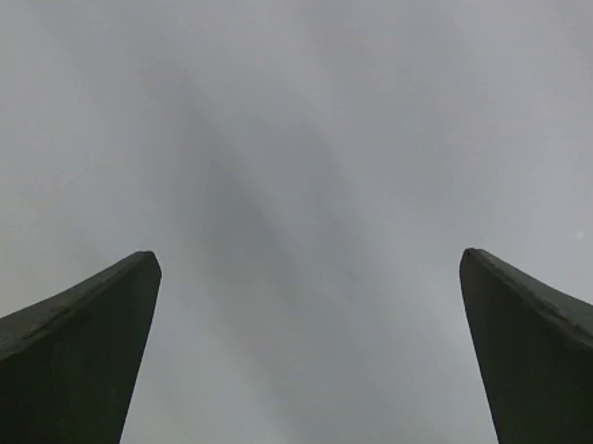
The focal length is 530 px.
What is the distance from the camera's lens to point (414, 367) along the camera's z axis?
0.863ft

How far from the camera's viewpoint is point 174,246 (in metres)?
0.284

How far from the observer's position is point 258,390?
292mm

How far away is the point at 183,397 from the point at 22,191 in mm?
150

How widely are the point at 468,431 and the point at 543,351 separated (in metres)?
0.189

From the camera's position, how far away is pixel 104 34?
26.6 centimetres

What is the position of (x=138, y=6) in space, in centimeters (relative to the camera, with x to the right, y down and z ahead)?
(-7.8, -10.7, 25.7)

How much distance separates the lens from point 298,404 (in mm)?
287

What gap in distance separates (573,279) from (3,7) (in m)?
0.316

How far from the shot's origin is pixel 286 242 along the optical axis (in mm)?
266

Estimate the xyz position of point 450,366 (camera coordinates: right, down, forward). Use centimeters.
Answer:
(7.6, 7.1, 25.8)

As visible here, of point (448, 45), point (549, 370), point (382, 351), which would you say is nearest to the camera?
point (549, 370)

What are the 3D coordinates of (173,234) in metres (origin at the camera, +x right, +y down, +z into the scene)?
(-0.065, 0.007, 0.283)

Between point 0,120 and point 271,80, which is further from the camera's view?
point 0,120

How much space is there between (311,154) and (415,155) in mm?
49

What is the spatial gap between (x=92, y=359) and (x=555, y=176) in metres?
0.197

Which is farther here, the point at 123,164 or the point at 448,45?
the point at 123,164

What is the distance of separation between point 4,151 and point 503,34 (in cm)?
26.9

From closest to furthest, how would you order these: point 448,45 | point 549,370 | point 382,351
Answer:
point 549,370 < point 448,45 < point 382,351

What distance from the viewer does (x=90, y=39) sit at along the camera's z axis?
0.268 metres

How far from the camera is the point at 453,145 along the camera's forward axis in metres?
0.232

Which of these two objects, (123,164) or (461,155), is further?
(123,164)

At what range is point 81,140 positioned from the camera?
0.284m
